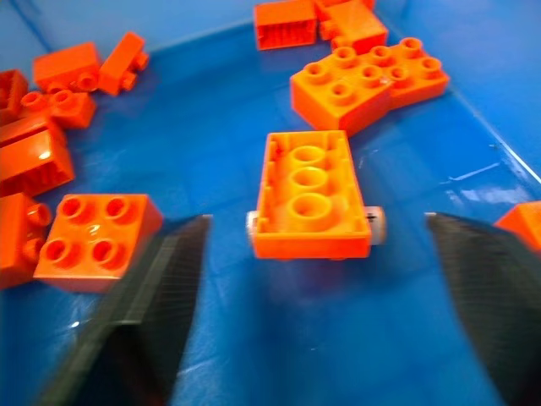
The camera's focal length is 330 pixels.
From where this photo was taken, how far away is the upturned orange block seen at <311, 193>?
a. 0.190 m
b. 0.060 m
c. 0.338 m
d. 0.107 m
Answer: d
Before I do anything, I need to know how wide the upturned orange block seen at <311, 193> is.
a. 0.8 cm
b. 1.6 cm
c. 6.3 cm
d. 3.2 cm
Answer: d
